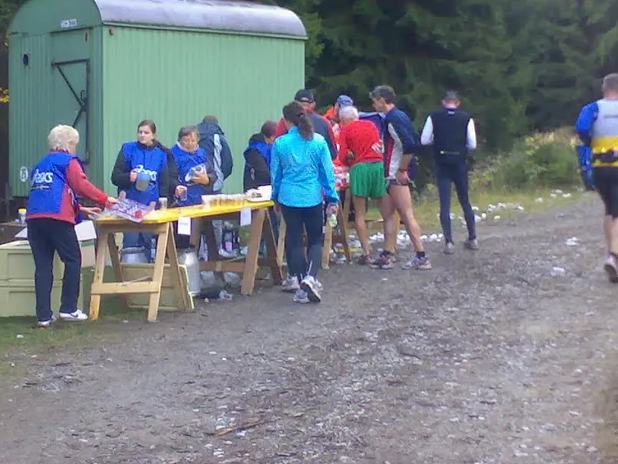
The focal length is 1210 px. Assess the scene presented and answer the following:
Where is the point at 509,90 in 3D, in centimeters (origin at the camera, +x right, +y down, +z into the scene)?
(483, -342, 2948)

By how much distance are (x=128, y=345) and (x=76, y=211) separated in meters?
1.40

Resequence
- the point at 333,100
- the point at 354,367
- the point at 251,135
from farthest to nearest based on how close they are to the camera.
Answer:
the point at 333,100
the point at 251,135
the point at 354,367

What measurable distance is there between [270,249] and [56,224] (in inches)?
122

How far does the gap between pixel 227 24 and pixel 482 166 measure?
1082 cm

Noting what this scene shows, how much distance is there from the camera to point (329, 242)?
1331cm

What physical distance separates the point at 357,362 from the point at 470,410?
1406mm

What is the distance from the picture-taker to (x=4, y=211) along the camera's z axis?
61.9 ft

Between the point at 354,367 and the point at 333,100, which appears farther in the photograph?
the point at 333,100

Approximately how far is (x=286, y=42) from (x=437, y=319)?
845 cm

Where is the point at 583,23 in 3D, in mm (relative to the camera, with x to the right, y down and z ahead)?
(9992, -7611, 44529)

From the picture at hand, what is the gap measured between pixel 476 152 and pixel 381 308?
1840 cm

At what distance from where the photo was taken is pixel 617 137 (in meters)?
11.3

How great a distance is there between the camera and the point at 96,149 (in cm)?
1440

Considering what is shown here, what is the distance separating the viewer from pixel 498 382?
25.4 feet

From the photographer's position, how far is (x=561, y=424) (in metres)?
6.80

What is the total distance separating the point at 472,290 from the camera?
11.2 m

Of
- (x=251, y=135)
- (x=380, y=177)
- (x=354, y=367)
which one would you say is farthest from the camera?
(x=251, y=135)

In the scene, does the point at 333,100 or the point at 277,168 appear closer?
the point at 277,168

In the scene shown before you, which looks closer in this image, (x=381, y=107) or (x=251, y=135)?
(x=381, y=107)

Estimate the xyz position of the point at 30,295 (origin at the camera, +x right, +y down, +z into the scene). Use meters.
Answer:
(-2.35, 0.54, 10.10)

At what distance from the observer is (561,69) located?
4276cm

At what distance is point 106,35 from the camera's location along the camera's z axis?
14239 millimetres
